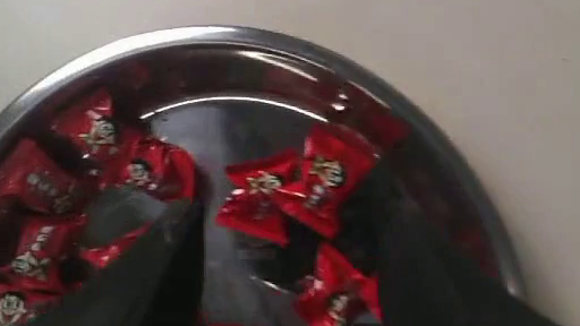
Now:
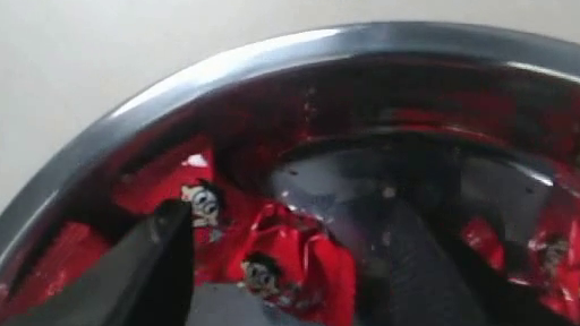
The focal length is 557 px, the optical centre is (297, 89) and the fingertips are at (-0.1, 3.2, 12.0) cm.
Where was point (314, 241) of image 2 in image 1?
[171, 152]
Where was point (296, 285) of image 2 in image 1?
[159, 177]
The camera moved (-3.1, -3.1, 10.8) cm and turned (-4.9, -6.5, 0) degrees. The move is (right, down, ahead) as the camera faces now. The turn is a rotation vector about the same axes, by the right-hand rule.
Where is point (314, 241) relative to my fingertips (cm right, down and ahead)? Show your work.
Same point in image 1: (171, 152)
Lens distortion: small
Corrected for the turn = (171, 152) rotated by (4.9, 6.5, 0) degrees = (237, 103)
Shift in y = 103 - 241 = -138 px
Pixels from centre = 103 - 89 = 14 px
Depth = (focal length * move down - pixels from centre * move ahead) / shift = (557 * (-3.1) - 14 * 10.8) / (-138) = (-1726.7 - 151.2) / (-138) = -1877.9 / (-138) = 13.6 cm
Right of the camera = (x - centre x) * depth / focal length = (314 - 297) * 13.6 / 557 = 0.4 cm
Down from the camera = (y - centre y) * depth / focal length = (241 - 89) * 13.6 / 557 = 3.7 cm
From the fingertips = (right, down, depth) - fingertips = (0.4, 3.7, 13.6) - (-0.1, 3.2, 12.0) = (0.5, 0.5, 1.6) cm
Between the fingers? maybe
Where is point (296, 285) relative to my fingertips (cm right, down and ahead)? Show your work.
Same point in image 1: (159, 177)
Lens distortion: small
Corrected for the turn = (159, 177) rotated by (4.9, 6.5, 0) degrees = (226, 127)
Shift in y = 127 - 285 = -158 px
Pixels from centre = 127 - 89 = 38 px
Depth = (focal length * move down - pixels from centre * move ahead) / shift = (557 * (-3.1) - 38 * 10.8) / (-158) = (-1726.7 - 410.4) / (-158) = -2137.1 / (-158) = 13.5 cm
Right of the camera = (x - centre x) * depth / focal length = (296 - 297) * 13.5 / 557 = 0.0 cm
Down from the camera = (y - centre y) * depth / focal length = (285 - 89) * 13.5 / 557 = 4.8 cm
From the fingertips = (right, down, depth) - fingertips = (0.0, 4.8, 13.5) - (-0.1, 3.2, 12.0) = (0.1, 1.6, 1.5) cm
Between the fingers? no
